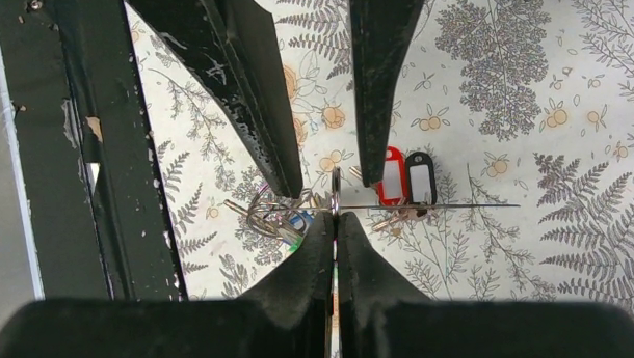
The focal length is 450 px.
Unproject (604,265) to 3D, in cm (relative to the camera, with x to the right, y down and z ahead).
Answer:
(21.4, 6.4, 32.3)

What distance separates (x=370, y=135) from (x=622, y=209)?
300 mm

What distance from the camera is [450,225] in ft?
1.130

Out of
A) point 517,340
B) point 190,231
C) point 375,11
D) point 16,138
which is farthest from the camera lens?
point 16,138

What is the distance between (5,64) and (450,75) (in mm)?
396

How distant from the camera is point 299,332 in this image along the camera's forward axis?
0.141 feet

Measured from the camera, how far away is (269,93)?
0.116 m

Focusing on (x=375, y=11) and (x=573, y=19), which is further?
(x=573, y=19)

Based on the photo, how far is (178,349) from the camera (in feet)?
0.107

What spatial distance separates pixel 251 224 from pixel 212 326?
342 millimetres

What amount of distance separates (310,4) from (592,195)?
0.890ft

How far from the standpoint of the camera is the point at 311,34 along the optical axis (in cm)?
37.4

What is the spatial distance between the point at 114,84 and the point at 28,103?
8.2cm

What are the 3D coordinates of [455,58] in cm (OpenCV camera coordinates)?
(11.1, -9.7, 35.2)

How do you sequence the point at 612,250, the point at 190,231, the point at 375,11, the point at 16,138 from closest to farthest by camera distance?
the point at 375,11
the point at 612,250
the point at 190,231
the point at 16,138

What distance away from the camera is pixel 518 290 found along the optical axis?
0.333 meters

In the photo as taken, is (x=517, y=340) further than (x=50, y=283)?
No

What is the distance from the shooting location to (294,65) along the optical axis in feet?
1.228

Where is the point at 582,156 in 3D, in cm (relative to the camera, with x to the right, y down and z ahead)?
(20.2, -1.7, 33.1)

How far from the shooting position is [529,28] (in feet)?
1.127

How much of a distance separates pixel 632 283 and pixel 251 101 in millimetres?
340

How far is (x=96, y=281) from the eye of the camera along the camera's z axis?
0.387 metres

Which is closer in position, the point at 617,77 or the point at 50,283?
the point at 617,77
